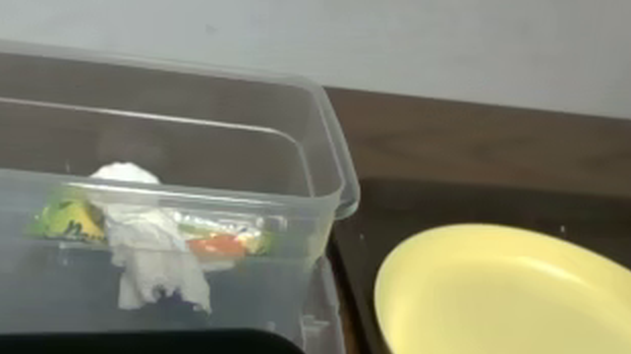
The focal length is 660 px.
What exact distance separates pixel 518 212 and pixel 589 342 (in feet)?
0.41

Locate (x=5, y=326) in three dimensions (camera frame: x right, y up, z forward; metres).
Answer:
(-0.133, -0.064, 0.269)

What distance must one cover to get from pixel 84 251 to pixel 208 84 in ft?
0.44

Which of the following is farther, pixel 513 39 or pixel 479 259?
pixel 513 39

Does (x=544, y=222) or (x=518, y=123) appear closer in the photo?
(x=544, y=222)

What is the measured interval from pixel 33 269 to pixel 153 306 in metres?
0.05

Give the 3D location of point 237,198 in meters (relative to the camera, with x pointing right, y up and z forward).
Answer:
(-0.030, -0.008, 0.252)

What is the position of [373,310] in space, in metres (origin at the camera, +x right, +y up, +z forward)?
(0.028, -0.067, 0.336)

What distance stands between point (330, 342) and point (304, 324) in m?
0.02

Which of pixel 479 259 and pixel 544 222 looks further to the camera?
pixel 544 222

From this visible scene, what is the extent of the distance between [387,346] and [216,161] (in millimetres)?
141

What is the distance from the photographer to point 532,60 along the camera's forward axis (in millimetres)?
642

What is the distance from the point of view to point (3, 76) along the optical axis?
1.113ft

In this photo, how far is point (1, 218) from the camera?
0.24m

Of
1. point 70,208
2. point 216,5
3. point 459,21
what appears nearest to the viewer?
point 70,208

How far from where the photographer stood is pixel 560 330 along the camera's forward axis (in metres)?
0.38

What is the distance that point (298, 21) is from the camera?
1.918 ft

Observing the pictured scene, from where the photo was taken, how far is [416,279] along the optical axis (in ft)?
1.24

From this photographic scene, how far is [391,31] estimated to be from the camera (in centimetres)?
60.5

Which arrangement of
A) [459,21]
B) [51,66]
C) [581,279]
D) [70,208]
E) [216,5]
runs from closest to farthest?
1. [70,208]
2. [51,66]
3. [581,279]
4. [216,5]
5. [459,21]

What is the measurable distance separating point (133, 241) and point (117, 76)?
128 mm

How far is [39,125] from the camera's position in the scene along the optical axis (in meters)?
0.35

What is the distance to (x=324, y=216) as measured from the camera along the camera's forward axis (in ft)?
0.86
